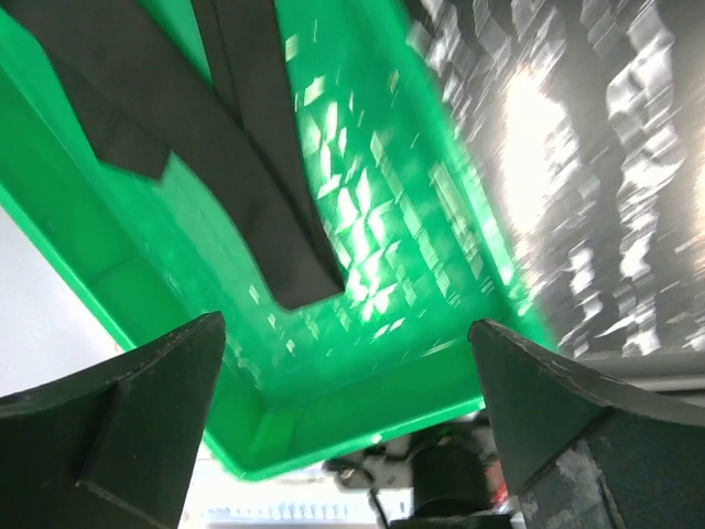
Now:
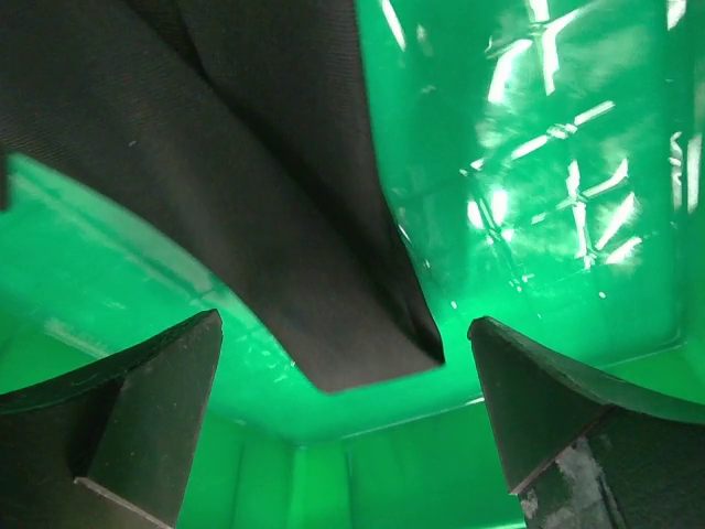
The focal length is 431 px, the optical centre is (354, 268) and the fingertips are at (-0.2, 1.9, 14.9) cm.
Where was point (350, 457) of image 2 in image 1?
[300, 415]
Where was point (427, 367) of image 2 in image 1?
[333, 295]
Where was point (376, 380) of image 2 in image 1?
[311, 302]
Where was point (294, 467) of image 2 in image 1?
[262, 420]
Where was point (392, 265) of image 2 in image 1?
[312, 224]
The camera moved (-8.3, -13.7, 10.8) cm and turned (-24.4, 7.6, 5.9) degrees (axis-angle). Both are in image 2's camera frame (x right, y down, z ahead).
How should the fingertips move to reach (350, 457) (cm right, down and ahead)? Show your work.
Same point in image 1: (300, 415)
Lens distortion: small
With the camera's turn undone = (300, 415) rotated by (24.4, -7.6, -5.9) degrees = (250, 235)
Shift in y = 235 - 457 = -222 px
Pixels from centre = 235 - 268 = -33 px
Depth = (focal length * move down - pixels from centre * move ahead) / shift = (431 * (-13.7) - (-33) * 10.8) / (-222) = (-5904.7 - (-356.4)) / (-222) = -5548.3 / (-222) = 25.0 cm
Right of the camera = (x - centre x) * depth / focal length = (350 - 354) * 25.0 / 431 = -0.2 cm
Down from the camera = (y - centre y) * depth / focal length = (457 - 268) * 25.0 / 431 = 11.0 cm
Offset = (right, down, depth) - fingertips = (-0.2, 11.0, 25.0) - (-0.2, 1.9, 14.9) = (0.0, 9.1, 10.1) cm
Would the fingertips close on that exact spot? no
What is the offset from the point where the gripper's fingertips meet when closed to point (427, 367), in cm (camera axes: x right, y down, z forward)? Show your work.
Same point in image 1: (333, 295)
Lens distortion: small
With the camera's turn undone = (333, 295) rotated by (24.4, -7.6, -5.9) degrees = (264, 109)
Shift in y = 109 - 367 = -258 px
Pixels from centre = 109 - 268 = -159 px
Depth = (focal length * move down - pixels from centre * move ahead) / shift = (431 * (-13.7) - (-159) * 10.8) / (-258) = (-5904.7 - (-1717.2)) / (-258) = -4187.5 / (-258) = 16.2 cm
Right of the camera = (x - centre x) * depth / focal length = (427 - 354) * 16.2 / 431 = 2.7 cm
Down from the camera = (y - centre y) * depth / focal length = (367 - 268) * 16.2 / 431 = 3.7 cm
Offset = (right, down, depth) - fingertips = (2.7, 3.7, 16.2) - (-0.2, 1.9, 14.9) = (2.9, 1.8, 1.3) cm
Would the fingertips close on that exact spot? no
